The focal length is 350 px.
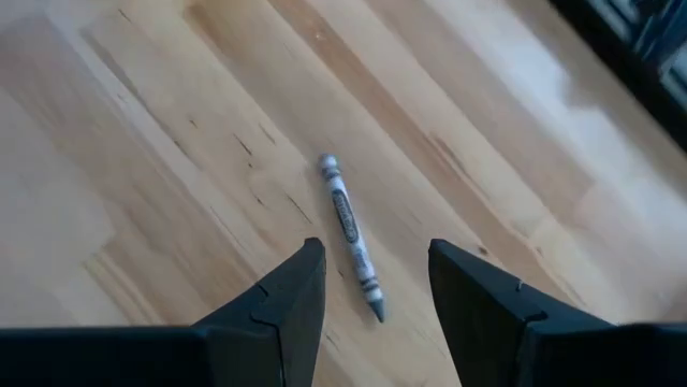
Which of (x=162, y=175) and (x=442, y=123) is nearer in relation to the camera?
(x=162, y=175)

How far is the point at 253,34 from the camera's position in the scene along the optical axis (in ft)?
0.64

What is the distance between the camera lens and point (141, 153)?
0.583 ft

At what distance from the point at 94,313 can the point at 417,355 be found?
163 millimetres

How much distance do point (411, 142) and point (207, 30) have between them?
12.9cm

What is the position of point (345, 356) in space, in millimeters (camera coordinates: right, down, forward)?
(-3, 84, 180)

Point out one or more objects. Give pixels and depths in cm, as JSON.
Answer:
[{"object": "grey crayon", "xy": [351, 233], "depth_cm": 18.2}]

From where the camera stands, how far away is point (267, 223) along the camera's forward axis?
0.18 metres

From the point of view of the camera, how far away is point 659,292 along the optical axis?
20.9 centimetres

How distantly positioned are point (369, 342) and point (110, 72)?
0.20 metres

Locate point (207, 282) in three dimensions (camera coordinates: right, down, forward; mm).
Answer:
(-72, 44, 175)

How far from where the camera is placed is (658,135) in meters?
0.22

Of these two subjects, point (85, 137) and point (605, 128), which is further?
point (605, 128)

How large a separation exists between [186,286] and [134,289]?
0.080 ft

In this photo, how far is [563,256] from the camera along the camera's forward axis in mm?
203

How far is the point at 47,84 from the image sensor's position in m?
0.17

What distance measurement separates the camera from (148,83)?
182 mm

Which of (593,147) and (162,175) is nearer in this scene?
(162,175)
